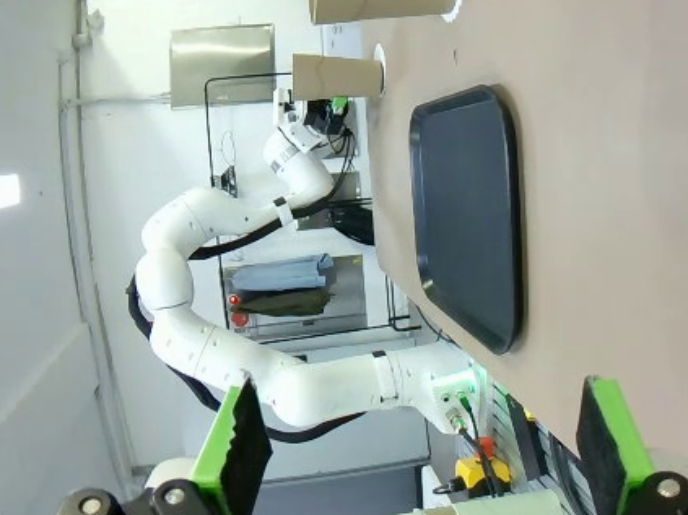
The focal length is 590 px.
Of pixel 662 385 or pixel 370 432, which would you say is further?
pixel 370 432

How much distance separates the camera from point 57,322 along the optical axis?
3557 mm

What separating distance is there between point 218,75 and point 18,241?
1962mm

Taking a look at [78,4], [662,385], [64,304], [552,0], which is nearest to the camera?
[662,385]

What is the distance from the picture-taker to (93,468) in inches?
147.09

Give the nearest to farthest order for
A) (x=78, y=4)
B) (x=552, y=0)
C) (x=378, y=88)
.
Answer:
(x=552, y=0) < (x=378, y=88) < (x=78, y=4)

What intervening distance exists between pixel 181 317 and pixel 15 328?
2489 millimetres

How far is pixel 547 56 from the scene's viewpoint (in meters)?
0.42

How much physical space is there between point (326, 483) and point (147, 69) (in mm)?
3765

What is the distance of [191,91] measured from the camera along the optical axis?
4260 mm

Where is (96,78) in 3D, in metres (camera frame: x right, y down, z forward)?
(-1.948, -1.358, 4.186)

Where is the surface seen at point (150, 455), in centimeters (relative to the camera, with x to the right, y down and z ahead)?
(-160.9, 161.5, 449.9)

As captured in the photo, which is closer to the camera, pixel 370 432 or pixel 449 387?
pixel 449 387

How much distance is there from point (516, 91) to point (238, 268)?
402.8cm

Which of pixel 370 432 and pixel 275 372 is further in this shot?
pixel 370 432

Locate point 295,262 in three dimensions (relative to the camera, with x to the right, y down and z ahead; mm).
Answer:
(-371, 38, 4460)

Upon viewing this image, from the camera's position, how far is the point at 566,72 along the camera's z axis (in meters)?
0.40

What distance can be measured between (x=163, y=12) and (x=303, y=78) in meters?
3.83

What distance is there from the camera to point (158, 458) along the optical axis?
4.51 meters

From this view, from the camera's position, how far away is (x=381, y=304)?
4615mm

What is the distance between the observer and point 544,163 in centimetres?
45.4

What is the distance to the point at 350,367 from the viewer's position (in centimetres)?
106.9

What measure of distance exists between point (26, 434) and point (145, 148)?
2.30 metres
